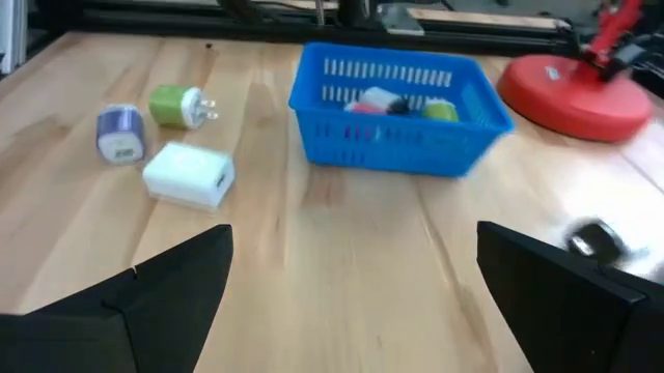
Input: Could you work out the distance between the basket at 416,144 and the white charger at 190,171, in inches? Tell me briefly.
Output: Looks like 6.1 inches.
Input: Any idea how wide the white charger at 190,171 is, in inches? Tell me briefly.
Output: It's about 2.1 inches across.
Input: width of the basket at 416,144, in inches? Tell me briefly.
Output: My estimate is 6.0 inches.
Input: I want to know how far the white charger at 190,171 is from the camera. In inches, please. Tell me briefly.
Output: Roughly 8.7 inches from the viewpoint.
